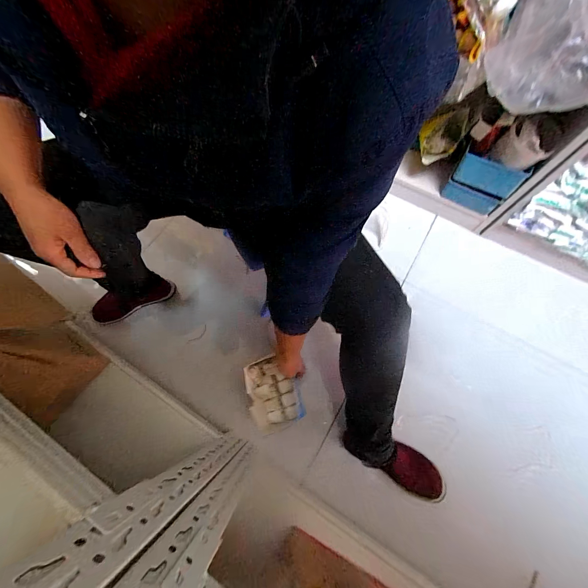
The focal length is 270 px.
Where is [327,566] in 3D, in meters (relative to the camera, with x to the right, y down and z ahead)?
(0.063, 0.519, 0.514)

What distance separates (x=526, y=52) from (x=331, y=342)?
72.9cm

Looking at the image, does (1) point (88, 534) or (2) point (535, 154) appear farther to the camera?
(2) point (535, 154)

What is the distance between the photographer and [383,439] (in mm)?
586

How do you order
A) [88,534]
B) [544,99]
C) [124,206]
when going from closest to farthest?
[88,534] < [124,206] < [544,99]

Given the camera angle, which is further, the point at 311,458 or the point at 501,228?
the point at 501,228

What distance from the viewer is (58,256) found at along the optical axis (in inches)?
14.38

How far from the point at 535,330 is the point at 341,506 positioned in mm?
796

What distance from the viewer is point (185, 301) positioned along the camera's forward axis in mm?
866

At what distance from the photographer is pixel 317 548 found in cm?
53.0

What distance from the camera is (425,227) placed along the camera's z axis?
0.936 m

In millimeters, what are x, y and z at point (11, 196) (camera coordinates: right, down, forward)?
(-343, -118, 327)

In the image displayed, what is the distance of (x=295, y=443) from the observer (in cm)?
68.9

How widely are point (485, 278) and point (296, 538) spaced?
937 millimetres

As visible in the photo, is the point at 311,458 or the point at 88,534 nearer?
the point at 88,534

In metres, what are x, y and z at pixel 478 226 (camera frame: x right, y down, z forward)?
(0.595, -0.219, 0.873)

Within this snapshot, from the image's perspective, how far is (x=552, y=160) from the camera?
650 millimetres

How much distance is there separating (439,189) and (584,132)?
0.328 m

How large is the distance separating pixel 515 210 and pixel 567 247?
0.544ft

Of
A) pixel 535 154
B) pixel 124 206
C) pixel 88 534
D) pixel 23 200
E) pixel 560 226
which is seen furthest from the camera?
pixel 560 226

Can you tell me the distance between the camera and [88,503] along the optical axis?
22.9 centimetres

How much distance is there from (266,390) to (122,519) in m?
0.468

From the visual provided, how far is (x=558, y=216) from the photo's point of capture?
0.725 meters
